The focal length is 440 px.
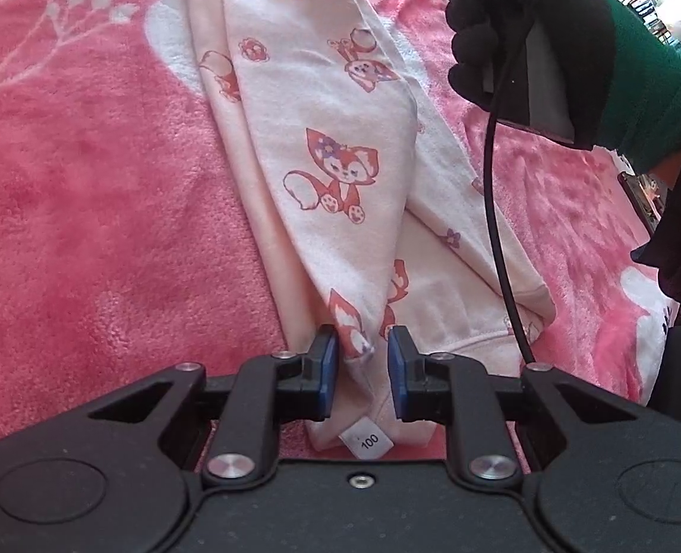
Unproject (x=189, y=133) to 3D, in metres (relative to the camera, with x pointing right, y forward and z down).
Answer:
(-0.061, 0.163, -0.056)

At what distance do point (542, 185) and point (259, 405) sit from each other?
0.337 metres

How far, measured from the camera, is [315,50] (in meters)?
0.222

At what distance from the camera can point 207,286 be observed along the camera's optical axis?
5.57 inches

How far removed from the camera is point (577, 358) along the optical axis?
25.6cm

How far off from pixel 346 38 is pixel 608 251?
12.31 inches

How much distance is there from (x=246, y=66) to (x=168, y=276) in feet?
0.377

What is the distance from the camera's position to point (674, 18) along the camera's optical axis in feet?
3.558

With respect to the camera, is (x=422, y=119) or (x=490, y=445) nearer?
(x=490, y=445)

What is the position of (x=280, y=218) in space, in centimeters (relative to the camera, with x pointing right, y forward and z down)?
(-2.3, 16.8, -2.2)

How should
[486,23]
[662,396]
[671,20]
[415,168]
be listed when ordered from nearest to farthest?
[486,23] → [415,168] → [662,396] → [671,20]

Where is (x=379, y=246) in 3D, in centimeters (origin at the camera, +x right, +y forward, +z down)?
(1.6, 18.7, -1.3)

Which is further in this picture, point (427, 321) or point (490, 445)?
point (427, 321)

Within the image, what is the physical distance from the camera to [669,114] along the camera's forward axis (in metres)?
0.157

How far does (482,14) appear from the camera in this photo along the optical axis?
0.582 feet

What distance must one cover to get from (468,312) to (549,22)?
0.144m

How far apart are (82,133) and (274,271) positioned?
88mm

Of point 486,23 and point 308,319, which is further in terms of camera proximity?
point 486,23

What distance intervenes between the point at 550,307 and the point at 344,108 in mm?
160

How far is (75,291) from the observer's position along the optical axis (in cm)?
11.4

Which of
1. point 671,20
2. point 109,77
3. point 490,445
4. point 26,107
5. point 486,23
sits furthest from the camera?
point 671,20

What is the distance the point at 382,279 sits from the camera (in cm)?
18.1

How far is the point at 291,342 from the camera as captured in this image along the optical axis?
15.0 centimetres
